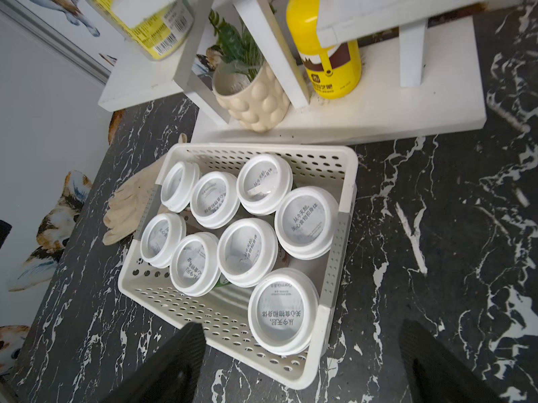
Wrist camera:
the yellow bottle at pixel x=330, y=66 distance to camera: 0.28 m
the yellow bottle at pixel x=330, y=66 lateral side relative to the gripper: right
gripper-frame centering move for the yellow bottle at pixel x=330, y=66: 0.03 m right; 0.11 m up
